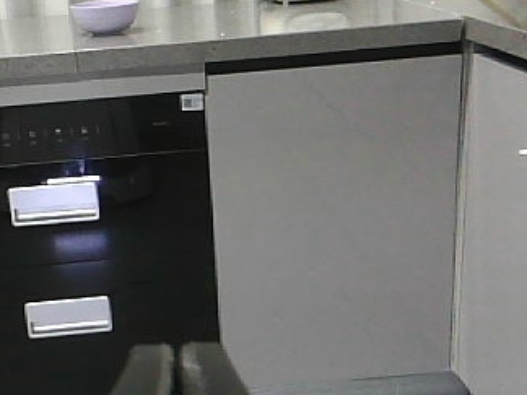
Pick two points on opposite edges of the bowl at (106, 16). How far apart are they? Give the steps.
Real size ~ 11.8 cm
Edges: (74, 19), (136, 15)
Size in pixels = sqrt((136 - 74)**2 + (19 - 15)**2) = 62 px
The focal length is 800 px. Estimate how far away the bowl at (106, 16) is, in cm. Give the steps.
Distance from the camera = focal length * real size / size in pixels = 800 * 11.8 / 62 = 152.3 cm
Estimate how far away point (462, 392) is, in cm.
170.9
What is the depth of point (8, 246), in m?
1.54
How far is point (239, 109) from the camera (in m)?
1.47
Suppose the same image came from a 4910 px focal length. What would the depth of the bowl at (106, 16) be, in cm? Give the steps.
Distance from the camera = focal length * real size / size in pixels = 4910 * 11.8 / 62 = 934.5 cm
